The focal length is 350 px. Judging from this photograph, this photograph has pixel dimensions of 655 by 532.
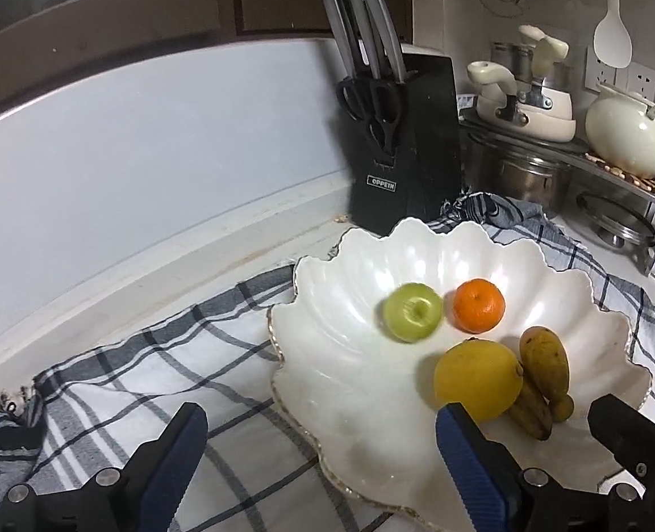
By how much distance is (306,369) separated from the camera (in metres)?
0.228

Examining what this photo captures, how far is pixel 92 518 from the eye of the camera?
46 mm

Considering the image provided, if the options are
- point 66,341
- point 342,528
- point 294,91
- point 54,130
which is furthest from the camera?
point 294,91

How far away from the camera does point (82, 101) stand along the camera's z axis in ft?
0.737

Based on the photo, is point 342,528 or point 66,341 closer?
point 342,528

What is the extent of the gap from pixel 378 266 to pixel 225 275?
0.172 meters

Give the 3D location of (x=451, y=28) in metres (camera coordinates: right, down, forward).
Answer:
(0.223, -0.444, 0.505)

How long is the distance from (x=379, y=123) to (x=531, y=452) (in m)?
0.346

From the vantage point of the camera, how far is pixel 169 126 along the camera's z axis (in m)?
0.296

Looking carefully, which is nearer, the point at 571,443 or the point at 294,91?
the point at 571,443

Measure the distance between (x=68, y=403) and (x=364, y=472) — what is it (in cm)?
26.9

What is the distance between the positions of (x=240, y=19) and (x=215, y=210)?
24.7 cm

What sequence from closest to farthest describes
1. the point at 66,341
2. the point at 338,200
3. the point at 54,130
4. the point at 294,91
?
1. the point at 54,130
2. the point at 66,341
3. the point at 294,91
4. the point at 338,200

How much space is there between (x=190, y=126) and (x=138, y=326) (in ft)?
0.683

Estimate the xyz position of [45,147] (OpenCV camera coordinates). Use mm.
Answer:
(-238, -113, 216)

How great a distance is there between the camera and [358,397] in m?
0.241

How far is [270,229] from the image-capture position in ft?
1.373

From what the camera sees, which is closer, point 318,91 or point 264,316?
point 264,316

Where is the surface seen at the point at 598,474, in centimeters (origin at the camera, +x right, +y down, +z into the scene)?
(16.0, 11.3, 12.9)

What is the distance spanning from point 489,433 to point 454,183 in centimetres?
36.0

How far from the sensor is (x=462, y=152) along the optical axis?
55.4 cm

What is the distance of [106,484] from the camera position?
0.058m

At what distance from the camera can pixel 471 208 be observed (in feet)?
1.495
